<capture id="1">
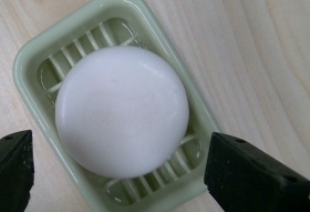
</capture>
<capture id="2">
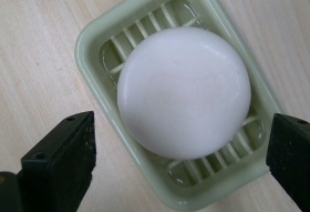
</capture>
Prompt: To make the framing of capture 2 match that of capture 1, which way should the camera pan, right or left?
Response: right

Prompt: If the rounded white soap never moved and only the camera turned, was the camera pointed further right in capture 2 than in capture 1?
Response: no

